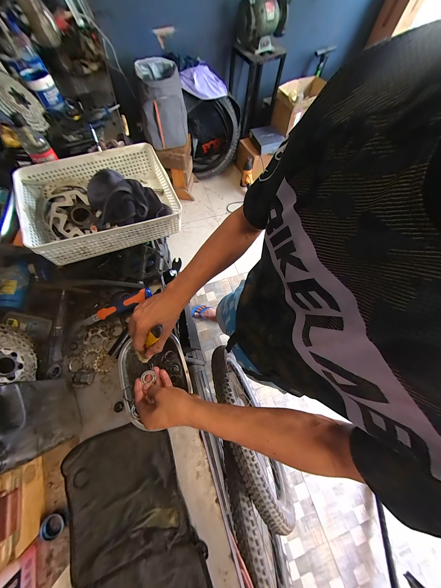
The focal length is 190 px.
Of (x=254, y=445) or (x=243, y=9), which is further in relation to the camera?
(x=243, y=9)

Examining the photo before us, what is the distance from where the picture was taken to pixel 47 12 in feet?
2.550

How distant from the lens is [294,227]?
0.218 meters

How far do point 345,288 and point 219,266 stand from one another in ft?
0.888

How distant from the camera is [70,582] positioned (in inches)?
13.91

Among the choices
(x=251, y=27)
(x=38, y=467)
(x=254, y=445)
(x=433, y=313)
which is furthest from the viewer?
(x=251, y=27)

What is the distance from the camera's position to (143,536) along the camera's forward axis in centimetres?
38.0

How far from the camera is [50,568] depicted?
36.0cm

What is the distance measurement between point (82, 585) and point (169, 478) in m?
0.203

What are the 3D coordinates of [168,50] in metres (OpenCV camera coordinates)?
(-0.361, -1.695, 1.355)

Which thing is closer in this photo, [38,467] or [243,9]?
[38,467]

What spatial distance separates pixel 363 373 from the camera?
0.587 feet

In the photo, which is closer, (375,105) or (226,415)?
(375,105)

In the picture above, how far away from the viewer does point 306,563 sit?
38.32 inches

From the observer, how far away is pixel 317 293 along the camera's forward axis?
21.5 centimetres

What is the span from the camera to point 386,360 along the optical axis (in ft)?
0.518

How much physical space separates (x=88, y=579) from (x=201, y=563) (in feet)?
0.666

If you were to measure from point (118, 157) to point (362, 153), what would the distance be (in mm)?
574

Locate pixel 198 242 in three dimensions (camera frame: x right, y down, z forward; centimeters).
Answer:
(-17.6, -39.9, 152.3)

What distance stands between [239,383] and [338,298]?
3.814 ft

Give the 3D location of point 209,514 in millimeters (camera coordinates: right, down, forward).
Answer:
(-23, 450, 397)

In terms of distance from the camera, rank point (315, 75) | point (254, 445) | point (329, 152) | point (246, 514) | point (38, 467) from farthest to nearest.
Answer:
point (315, 75) > point (246, 514) > point (38, 467) > point (254, 445) > point (329, 152)

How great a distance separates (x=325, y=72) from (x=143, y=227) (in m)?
2.310
